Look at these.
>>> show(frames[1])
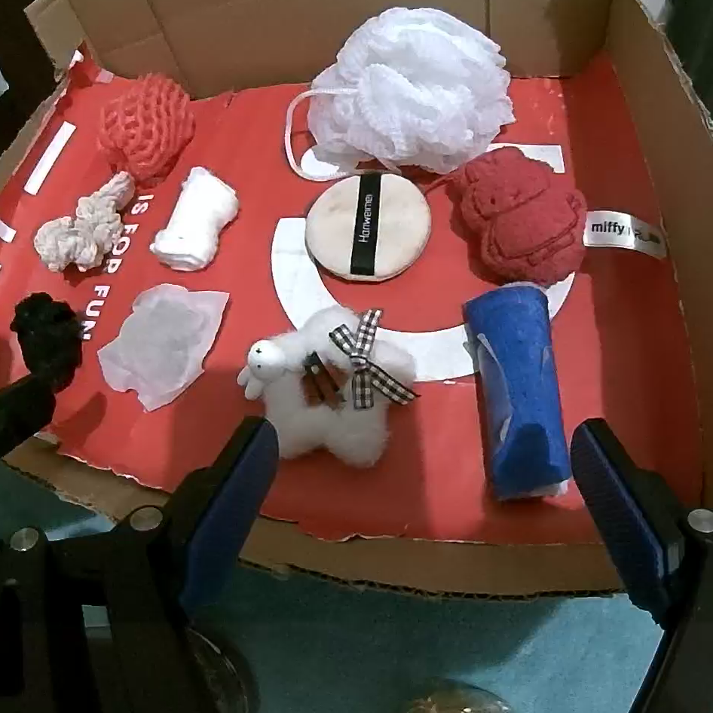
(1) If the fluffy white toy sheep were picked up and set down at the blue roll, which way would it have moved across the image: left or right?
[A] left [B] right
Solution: [B] right
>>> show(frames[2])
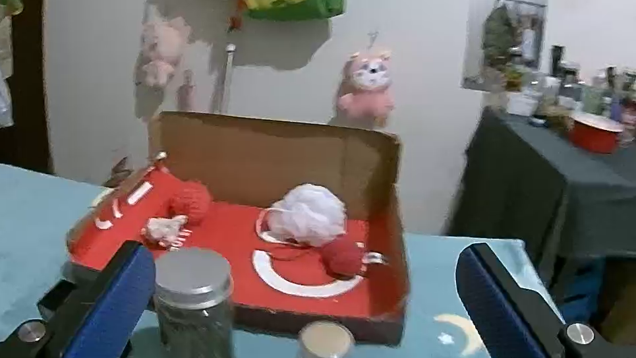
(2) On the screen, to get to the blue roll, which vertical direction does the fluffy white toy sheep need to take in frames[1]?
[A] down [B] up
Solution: [B] up
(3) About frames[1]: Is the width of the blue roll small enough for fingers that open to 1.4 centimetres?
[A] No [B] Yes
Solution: [A] No
